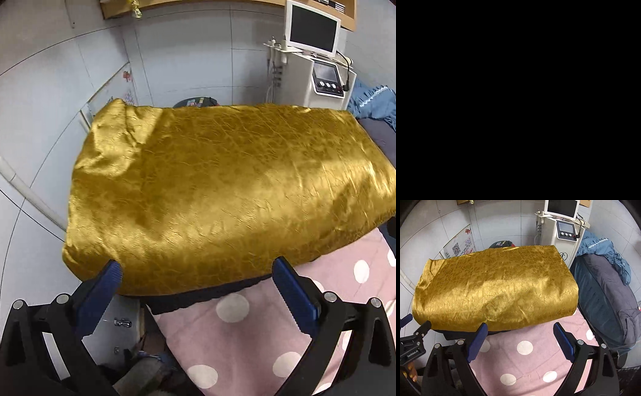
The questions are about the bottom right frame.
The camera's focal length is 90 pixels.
Measured point to point, the white machine located at (564, 238) and the surface at (578, 357) are 0.901 m apart.
Between the white machine located at (564, 238) and the surface at (535, 272), the one lying at greater depth is the white machine located at (564, 238).
The Euclidean distance from the surface at (535, 272) to the surface at (448, 335) measures 0.398 m.
